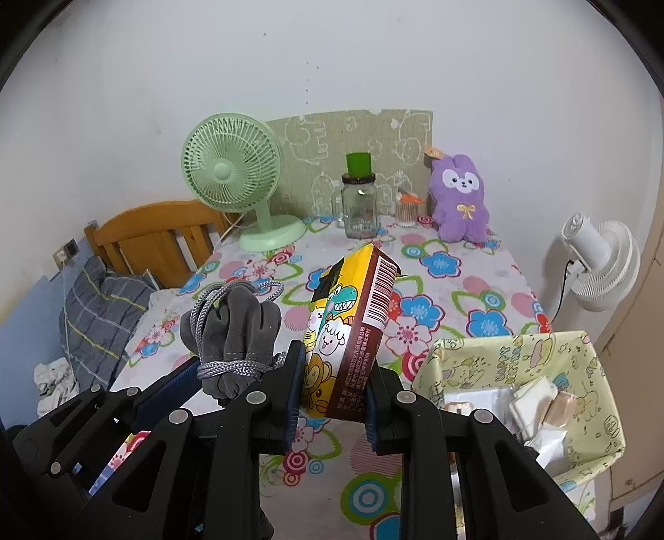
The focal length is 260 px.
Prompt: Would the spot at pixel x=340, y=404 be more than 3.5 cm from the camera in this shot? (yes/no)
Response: Yes.

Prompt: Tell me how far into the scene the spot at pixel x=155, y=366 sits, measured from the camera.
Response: 33.4 cm.

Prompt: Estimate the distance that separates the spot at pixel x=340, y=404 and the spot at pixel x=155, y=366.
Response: 39.4 cm.

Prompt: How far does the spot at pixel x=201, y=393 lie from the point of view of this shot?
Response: 29.4 cm.

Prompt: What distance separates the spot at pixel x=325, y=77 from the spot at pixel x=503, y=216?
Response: 60.4 cm.

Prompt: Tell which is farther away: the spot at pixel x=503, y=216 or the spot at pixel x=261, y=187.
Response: The spot at pixel x=503, y=216.

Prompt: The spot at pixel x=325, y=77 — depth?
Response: 46.3 cm.

